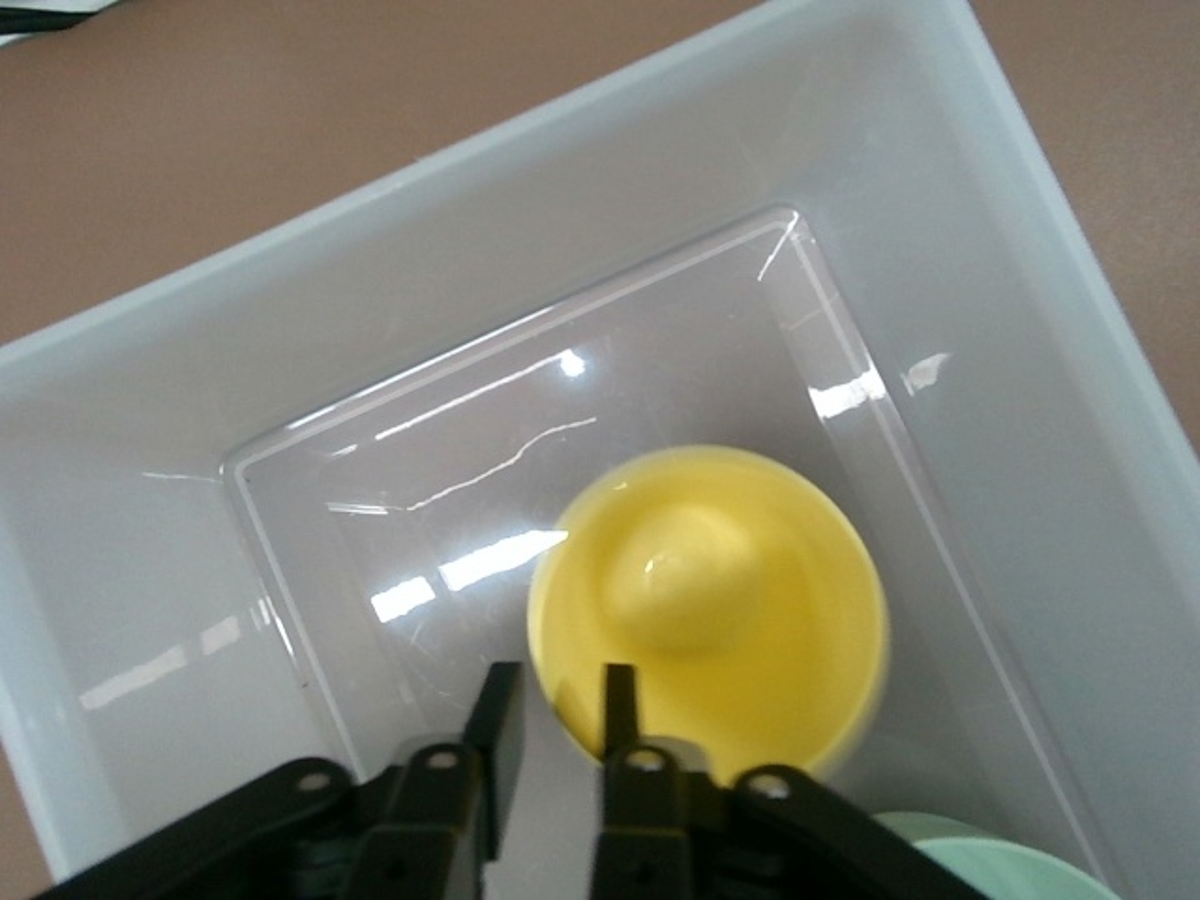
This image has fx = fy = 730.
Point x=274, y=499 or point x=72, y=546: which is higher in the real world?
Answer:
Point x=72, y=546 is higher.
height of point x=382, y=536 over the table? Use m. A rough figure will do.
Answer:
Its height is 0.00 meters.
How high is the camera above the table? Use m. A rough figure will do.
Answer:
The camera is at 0.25 meters.
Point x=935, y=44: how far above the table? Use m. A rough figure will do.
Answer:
It's 0.10 meters up.
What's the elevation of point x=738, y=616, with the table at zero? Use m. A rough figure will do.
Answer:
It's 0.05 meters up.
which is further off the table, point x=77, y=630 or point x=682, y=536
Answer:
Point x=77, y=630 is higher.
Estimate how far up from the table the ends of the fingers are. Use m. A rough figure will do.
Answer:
I'd estimate 0.08 meters.
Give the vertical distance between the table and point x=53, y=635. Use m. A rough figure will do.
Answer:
It's 0.09 meters up.
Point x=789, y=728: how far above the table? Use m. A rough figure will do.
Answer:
Its height is 0.08 meters.
